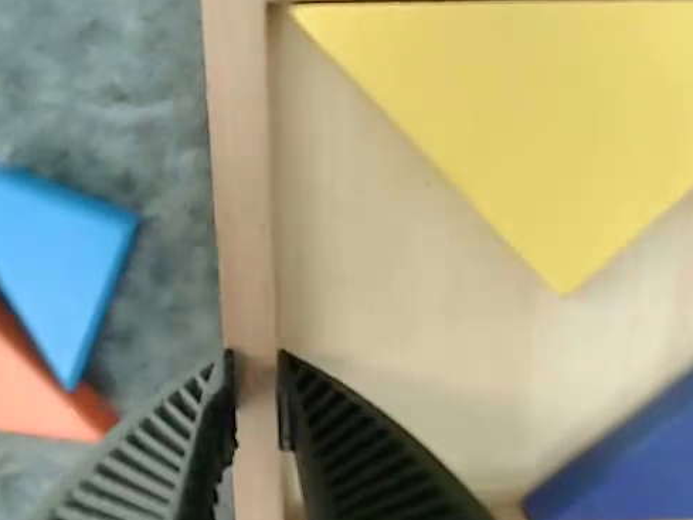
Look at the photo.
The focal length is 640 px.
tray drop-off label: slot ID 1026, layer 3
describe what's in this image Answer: A ridged gripper is over the edge of a pale wooden tray holding yellow and dark blue pieces, with light blue and orange pieces outside it on a mottled grey surface.
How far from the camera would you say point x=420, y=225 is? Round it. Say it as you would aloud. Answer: twelve centimetres
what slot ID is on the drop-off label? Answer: The slot ID is 1026.
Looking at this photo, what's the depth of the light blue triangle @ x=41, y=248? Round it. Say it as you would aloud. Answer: ten centimetres
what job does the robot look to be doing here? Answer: Probably placing puzzle pieces in a tray
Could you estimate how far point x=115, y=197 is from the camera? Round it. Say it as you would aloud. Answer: eleven centimetres
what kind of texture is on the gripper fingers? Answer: The fingers have a row of parallel ridges along them.
